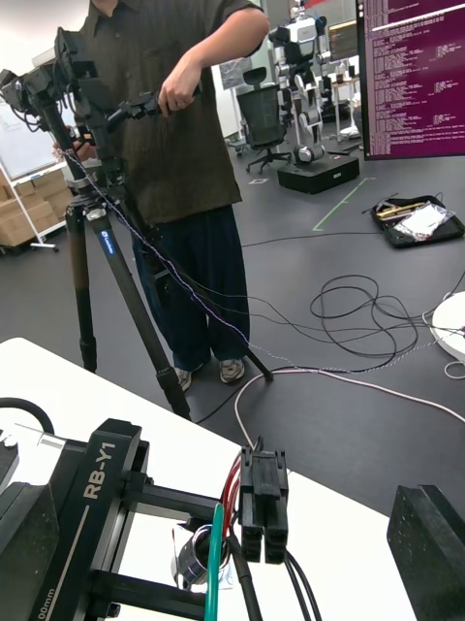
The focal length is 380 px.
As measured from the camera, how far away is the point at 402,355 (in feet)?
5.613

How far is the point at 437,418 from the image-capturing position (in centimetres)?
139.7

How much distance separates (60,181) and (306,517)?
17.201 feet

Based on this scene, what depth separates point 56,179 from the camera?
477.4 centimetres

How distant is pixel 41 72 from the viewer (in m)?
0.742

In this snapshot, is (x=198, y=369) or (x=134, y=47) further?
(x=198, y=369)

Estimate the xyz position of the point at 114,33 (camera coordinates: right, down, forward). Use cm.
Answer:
(-31.0, -76.7, 103.8)

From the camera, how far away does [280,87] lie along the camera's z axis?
4.366 meters

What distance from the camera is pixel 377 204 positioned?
9.931ft

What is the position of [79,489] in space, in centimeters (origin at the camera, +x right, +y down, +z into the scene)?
(-7.4, 9.0, 19.1)

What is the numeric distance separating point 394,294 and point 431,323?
33.0cm

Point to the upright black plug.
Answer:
(264, 506)

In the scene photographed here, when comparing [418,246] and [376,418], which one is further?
[418,246]

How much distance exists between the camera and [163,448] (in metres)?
0.599

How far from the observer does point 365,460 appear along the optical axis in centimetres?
133.5

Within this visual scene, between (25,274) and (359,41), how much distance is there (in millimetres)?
3718

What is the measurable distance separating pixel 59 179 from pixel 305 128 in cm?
307.3

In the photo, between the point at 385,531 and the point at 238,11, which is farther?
the point at 238,11
